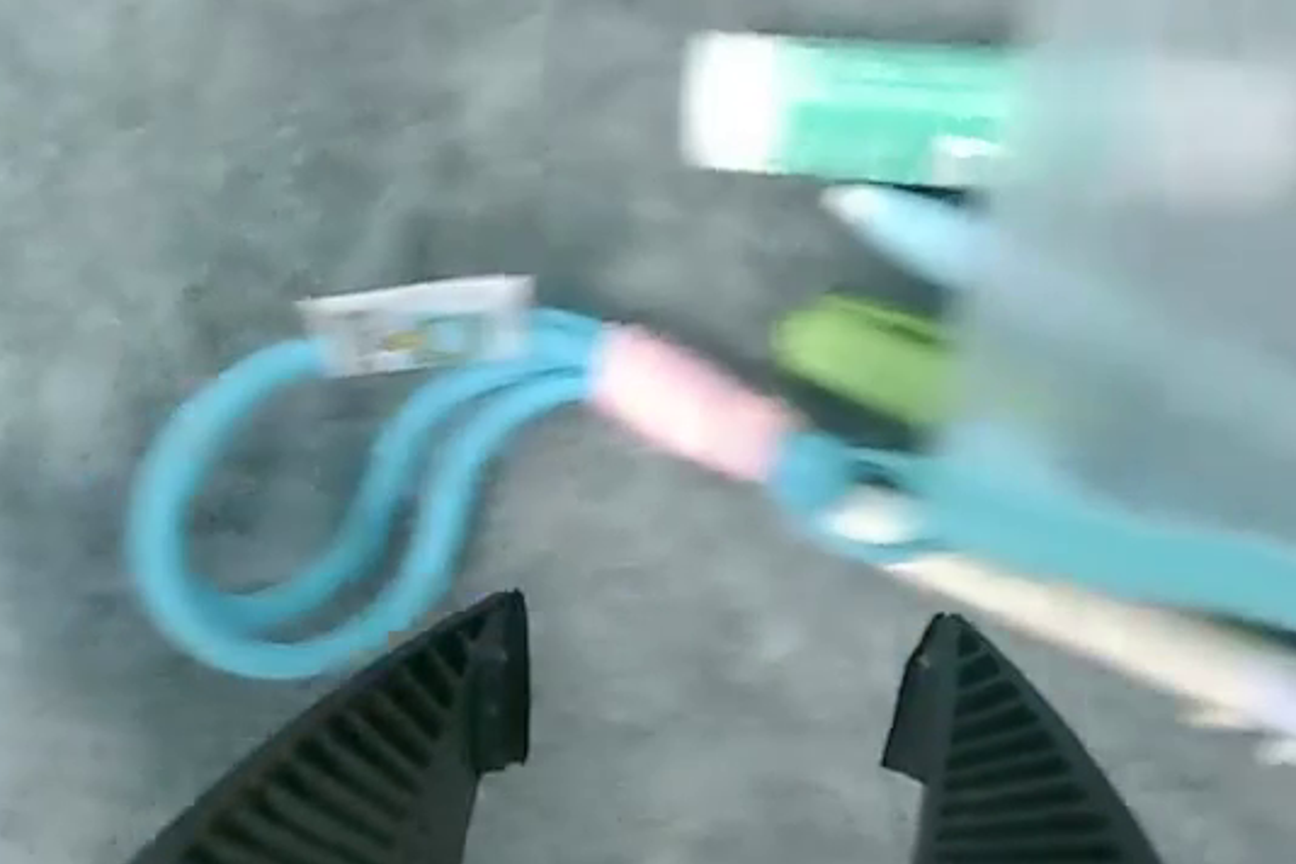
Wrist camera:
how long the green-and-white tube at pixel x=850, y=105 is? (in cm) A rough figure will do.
5 centimeters

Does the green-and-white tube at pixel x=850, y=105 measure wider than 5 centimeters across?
No

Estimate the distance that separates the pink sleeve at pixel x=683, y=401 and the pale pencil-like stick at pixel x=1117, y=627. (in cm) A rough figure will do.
8 centimeters

